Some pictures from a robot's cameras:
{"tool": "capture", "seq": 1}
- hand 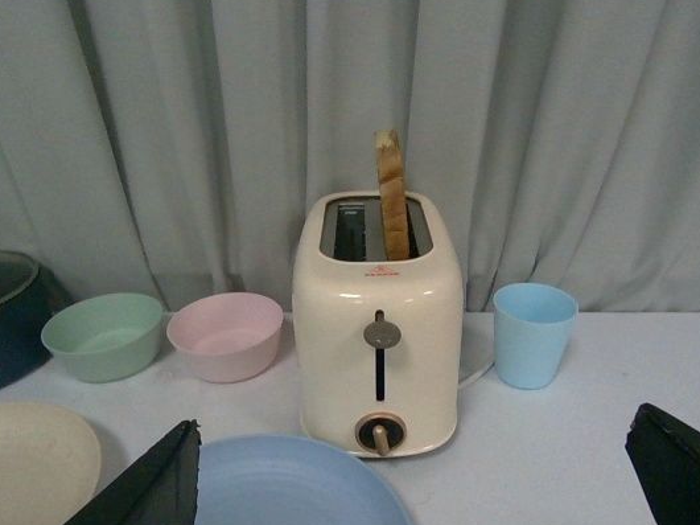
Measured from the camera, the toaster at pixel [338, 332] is 36.9 cm away.
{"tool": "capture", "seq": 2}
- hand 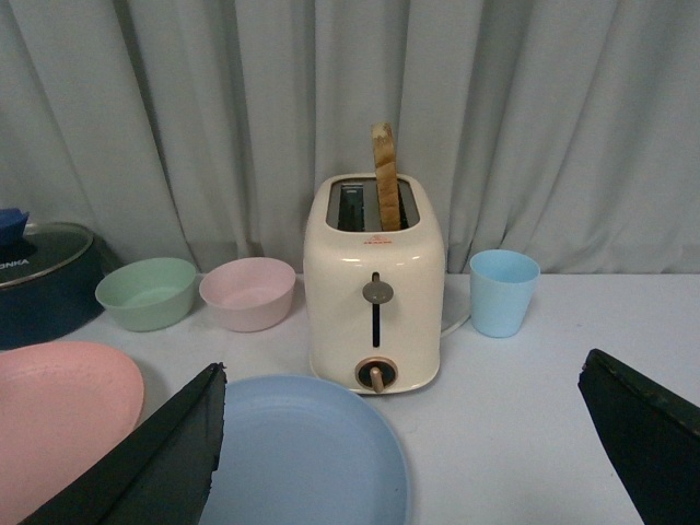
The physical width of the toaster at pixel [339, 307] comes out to 12.3 cm.
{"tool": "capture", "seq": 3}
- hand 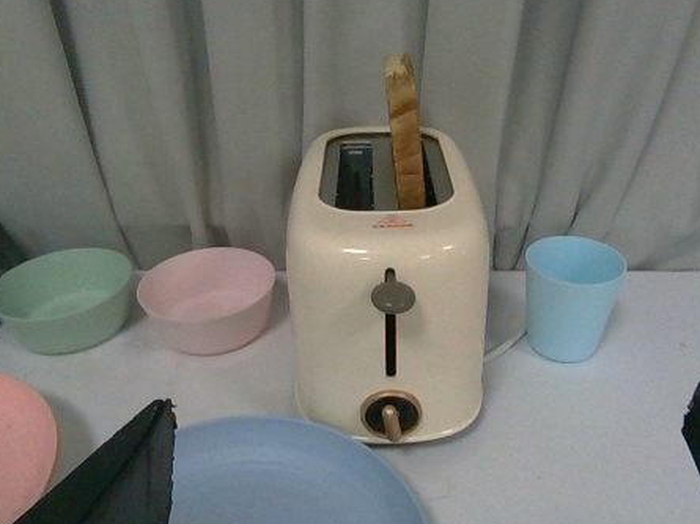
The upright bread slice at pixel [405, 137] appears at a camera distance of 41.7 cm.
